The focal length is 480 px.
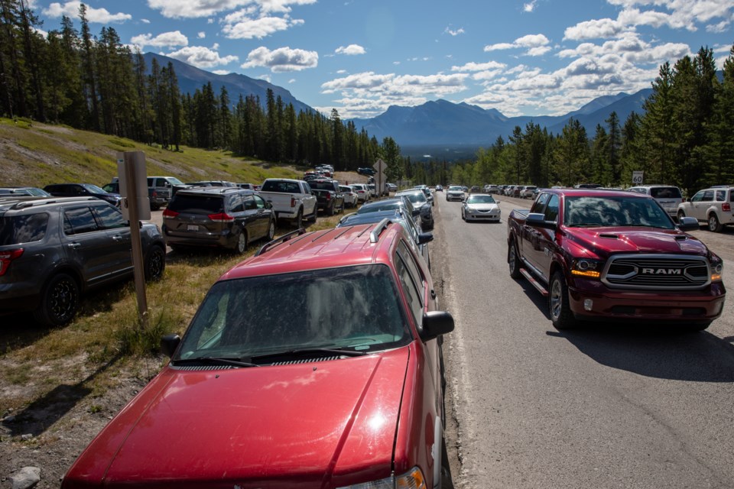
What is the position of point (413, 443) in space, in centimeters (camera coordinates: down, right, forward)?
(91, 21, 218)

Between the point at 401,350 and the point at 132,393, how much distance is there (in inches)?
149

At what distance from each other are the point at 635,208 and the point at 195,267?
935 centimetres

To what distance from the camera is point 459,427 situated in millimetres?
4203

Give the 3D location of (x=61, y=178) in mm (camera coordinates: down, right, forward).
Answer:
(-4861, -22449, 35094)

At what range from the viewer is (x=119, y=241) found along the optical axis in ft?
28.0

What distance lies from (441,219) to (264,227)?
14503mm

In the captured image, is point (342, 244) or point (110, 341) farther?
point (110, 341)

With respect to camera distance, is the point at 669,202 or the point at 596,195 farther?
the point at 669,202

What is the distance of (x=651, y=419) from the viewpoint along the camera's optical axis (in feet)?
13.7

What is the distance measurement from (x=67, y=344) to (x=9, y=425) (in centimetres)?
197

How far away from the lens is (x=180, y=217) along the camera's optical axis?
12.4 meters

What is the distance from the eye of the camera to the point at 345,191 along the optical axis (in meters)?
35.9

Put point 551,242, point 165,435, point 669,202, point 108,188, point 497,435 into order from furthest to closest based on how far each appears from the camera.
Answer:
1. point 108,188
2. point 669,202
3. point 551,242
4. point 497,435
5. point 165,435

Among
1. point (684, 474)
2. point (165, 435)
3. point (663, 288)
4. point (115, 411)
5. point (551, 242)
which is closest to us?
point (165, 435)

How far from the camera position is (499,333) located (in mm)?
6723

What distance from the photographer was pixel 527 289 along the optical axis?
30.6 feet

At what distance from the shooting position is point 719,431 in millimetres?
3918

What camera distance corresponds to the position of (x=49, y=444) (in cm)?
417

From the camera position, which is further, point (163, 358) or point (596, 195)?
point (596, 195)

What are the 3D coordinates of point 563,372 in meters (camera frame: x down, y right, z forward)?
(1.41, 2.16, 5.25)

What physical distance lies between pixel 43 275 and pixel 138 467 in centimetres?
569

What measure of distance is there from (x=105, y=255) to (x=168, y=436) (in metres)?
6.86
